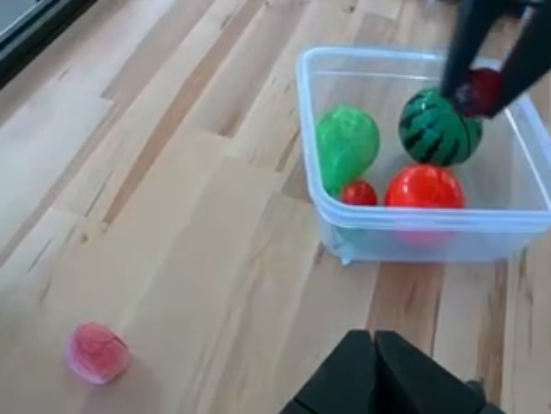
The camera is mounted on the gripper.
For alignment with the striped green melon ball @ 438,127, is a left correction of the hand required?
No
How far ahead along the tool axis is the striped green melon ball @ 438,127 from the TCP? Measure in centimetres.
30.4 centimetres
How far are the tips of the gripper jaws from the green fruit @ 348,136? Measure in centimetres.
28.2 centimetres
